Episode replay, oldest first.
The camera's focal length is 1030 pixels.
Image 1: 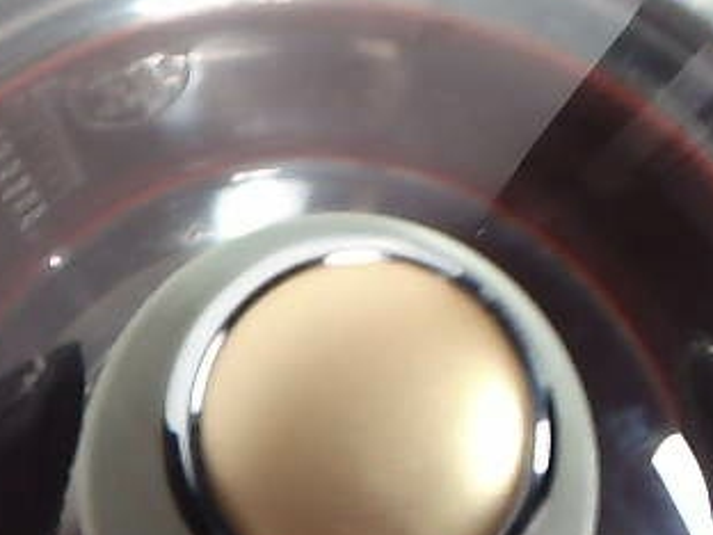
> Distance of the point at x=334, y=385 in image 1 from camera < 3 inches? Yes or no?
No.
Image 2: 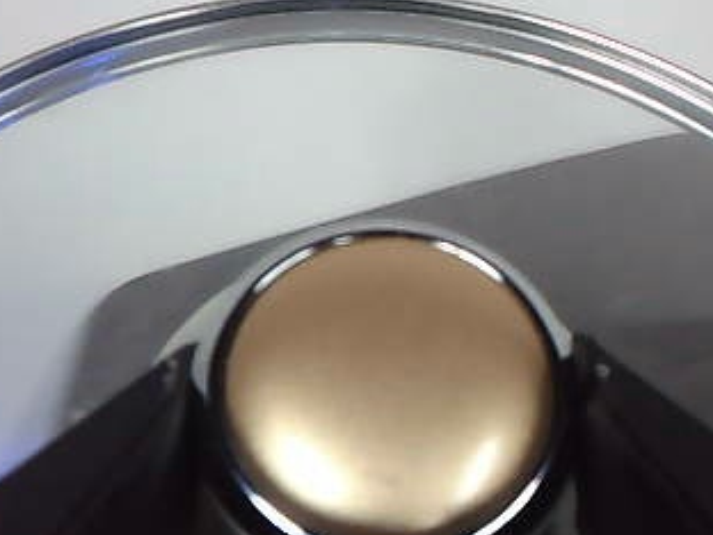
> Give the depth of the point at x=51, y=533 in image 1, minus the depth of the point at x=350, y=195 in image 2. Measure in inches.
-25.9 inches.
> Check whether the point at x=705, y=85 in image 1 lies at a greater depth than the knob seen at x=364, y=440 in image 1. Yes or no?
Yes.
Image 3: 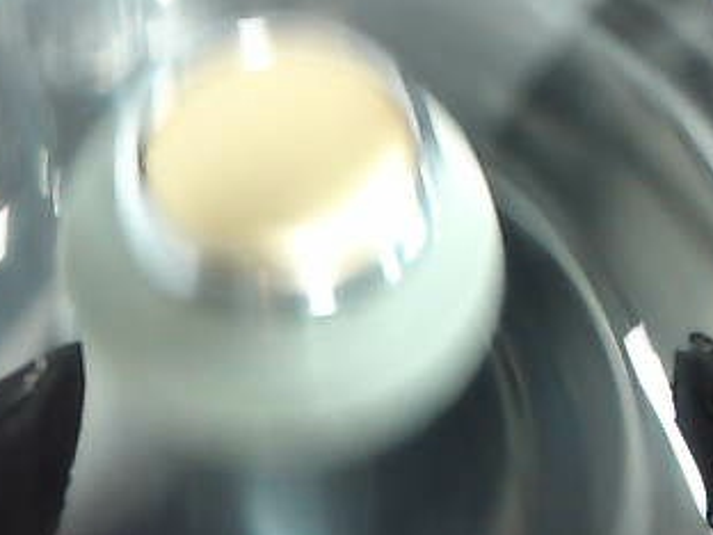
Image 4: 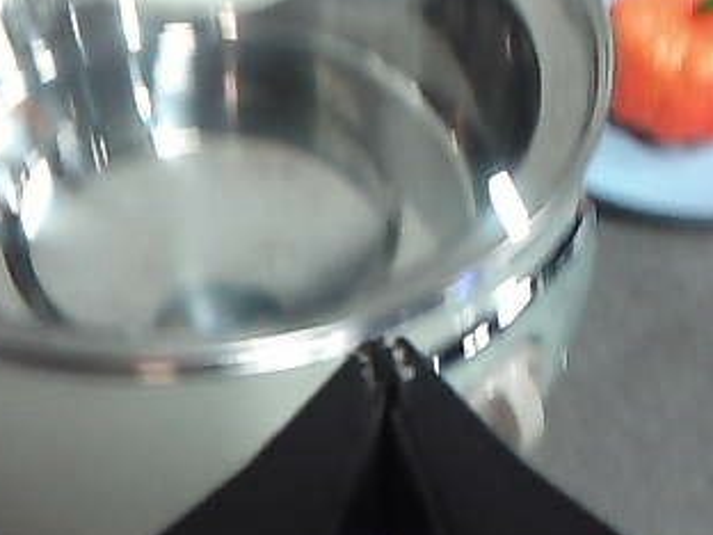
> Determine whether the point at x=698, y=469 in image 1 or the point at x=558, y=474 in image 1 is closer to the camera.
The point at x=558, y=474 in image 1.
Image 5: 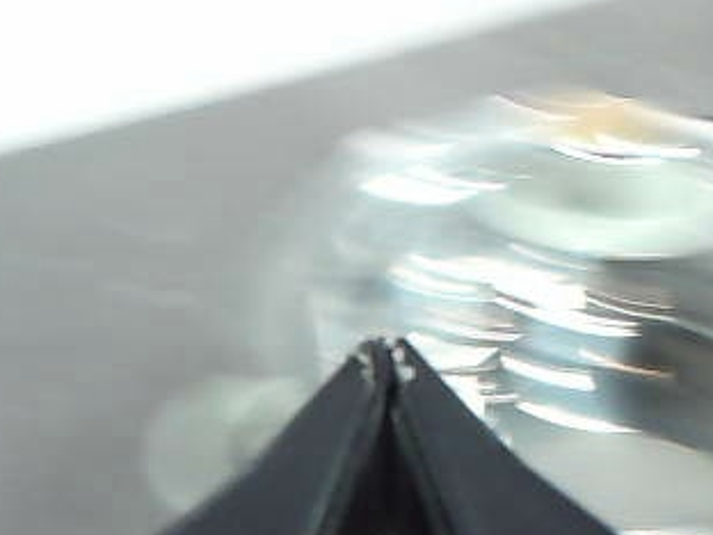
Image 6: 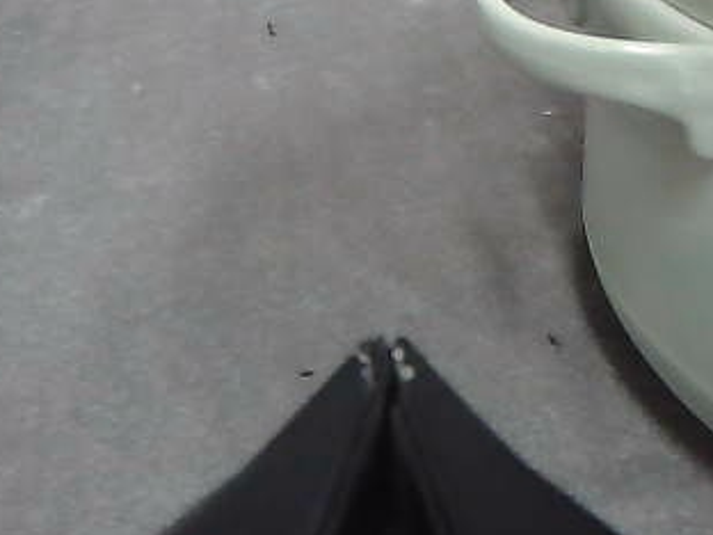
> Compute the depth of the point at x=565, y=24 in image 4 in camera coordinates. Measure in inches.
11.6 inches.
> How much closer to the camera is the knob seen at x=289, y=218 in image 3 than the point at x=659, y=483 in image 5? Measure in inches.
10.5 inches.
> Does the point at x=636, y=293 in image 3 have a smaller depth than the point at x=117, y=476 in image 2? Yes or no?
No.
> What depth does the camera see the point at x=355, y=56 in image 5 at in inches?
33.0 inches.
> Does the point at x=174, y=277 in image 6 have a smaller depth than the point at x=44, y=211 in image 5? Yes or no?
Yes.
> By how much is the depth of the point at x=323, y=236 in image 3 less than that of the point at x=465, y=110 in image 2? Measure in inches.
24.3 inches.
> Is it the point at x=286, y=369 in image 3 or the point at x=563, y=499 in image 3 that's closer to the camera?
The point at x=286, y=369 in image 3.
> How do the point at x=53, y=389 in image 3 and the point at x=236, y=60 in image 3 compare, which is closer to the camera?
The point at x=53, y=389 in image 3.
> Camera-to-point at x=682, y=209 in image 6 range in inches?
8.7 inches.
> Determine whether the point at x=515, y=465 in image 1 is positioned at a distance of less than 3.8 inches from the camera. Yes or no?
No.
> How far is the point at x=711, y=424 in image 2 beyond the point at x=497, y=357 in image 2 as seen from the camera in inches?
19.0 inches.
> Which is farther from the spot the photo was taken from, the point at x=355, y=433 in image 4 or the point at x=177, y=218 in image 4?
The point at x=177, y=218 in image 4.
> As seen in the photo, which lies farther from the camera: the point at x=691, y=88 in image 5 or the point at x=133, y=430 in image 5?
The point at x=691, y=88 in image 5.
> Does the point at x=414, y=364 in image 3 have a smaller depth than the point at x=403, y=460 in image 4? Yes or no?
No.
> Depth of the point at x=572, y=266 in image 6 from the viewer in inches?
13.1 inches.
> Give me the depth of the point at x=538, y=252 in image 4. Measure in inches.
9.7 inches.
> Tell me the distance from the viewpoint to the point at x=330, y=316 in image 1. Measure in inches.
5.1 inches.
